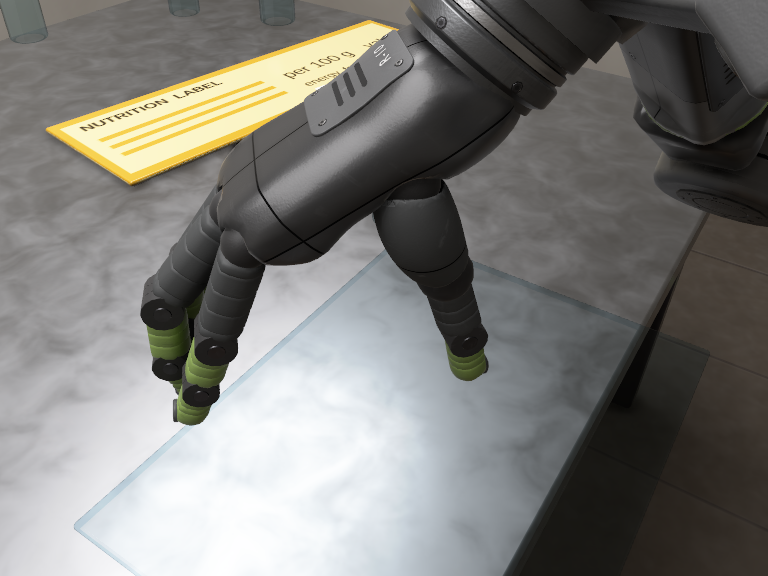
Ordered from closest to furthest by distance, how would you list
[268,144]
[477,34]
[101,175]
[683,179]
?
[477,34], [268,144], [683,179], [101,175]

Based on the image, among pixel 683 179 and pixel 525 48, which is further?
pixel 683 179

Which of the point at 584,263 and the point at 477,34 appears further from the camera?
the point at 584,263

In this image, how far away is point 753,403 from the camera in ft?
5.42

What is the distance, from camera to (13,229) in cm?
88.5

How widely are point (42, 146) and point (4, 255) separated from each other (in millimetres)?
284

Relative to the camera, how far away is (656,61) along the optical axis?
30.6 cm

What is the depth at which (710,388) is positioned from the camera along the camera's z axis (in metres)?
1.69

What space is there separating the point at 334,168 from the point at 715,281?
2044mm

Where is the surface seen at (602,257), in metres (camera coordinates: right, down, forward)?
(0.271, -0.038, 0.866)

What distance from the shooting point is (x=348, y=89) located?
230mm

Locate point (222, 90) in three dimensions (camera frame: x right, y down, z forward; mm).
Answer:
(-279, -341, 1209)

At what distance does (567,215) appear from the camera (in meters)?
0.94

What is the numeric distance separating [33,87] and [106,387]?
2.577 feet

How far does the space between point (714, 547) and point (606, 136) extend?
2.727 feet

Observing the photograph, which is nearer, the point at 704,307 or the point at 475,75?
the point at 475,75

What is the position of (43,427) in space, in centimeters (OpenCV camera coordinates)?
(-31.2, 12.8, 64.0)

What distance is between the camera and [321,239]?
0.23m

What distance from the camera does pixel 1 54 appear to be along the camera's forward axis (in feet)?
4.40

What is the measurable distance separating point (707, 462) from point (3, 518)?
4.584 ft

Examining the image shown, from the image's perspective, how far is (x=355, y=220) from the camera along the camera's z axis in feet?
0.75

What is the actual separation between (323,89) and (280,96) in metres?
1.00

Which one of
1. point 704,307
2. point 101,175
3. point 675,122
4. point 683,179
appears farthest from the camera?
point 704,307
